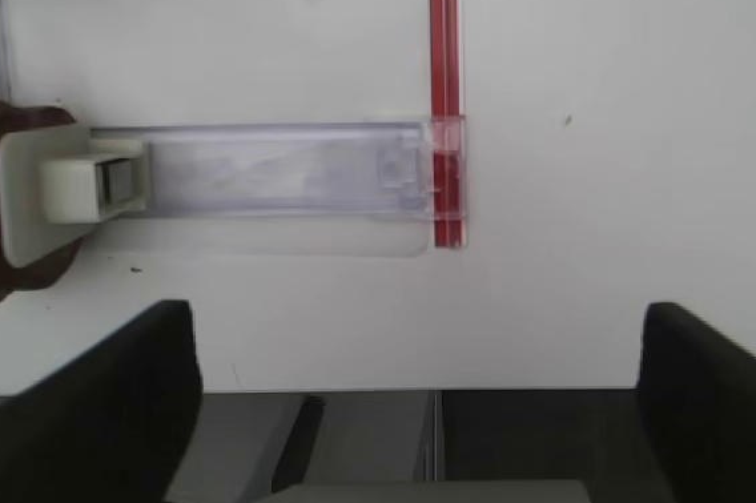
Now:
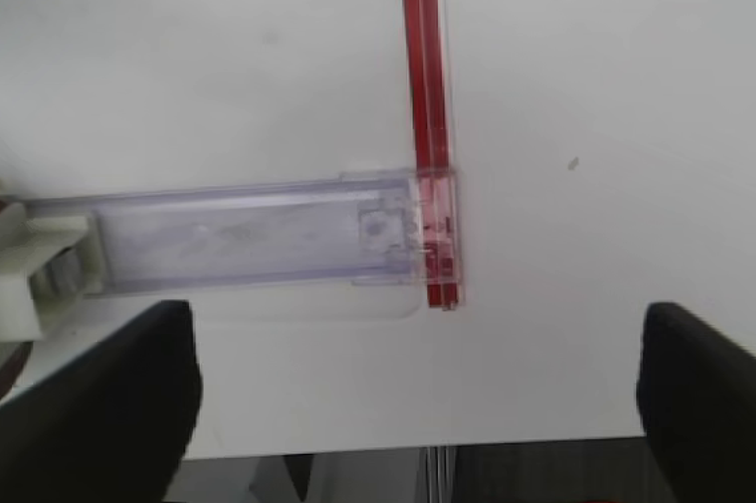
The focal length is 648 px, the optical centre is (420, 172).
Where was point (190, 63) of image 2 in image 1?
[247, 14]
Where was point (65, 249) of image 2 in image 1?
[123, 159]
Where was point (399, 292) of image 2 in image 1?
[410, 228]
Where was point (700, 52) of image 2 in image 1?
[671, 23]
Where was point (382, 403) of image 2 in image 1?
[387, 343]
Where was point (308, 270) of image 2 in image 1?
[329, 205]
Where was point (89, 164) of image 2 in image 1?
[151, 98]
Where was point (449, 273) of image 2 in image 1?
[455, 211]
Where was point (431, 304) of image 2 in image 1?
[438, 241]
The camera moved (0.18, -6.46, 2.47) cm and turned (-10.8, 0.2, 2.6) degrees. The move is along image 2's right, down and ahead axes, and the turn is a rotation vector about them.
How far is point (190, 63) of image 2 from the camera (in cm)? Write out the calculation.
Same point in image 1: (247, 14)
Lens distortion: small
Without the rotation = (247, 14) rotated by (10.8, -0.2, -2.6) degrees = (223, -115)
Disparity in y = -115 - 63 = -178 px
Pixels from centre = -115 - 172 = -287 px
Depth = (focal length * move down - pixels from centre * move ahead) / disparity = (648 * (-6.46) - (-287) * 2.47) / (-178) = (-4186.08 - (-708.89)) / (-178) = -3477.19 / (-178) = 19.5 cm
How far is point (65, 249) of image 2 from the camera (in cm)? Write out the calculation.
Same point in image 1: (123, 159)
Lens distortion: small
Without the rotation = (123, 159) rotated by (10.8, -0.2, -2.6) degrees = (111, 49)
Disparity in y = 49 - 249 = -200 px
Pixels from centre = 49 - 172 = -123 px
Depth = (focal length * move down - pixels from centre * move ahead) / disparity = (648 * (-6.46) - (-123) * 2.47) / (-200) = (-4186.08 - (-303.81)) / (-200) = -3882.27 / (-200) = 19.4 cm
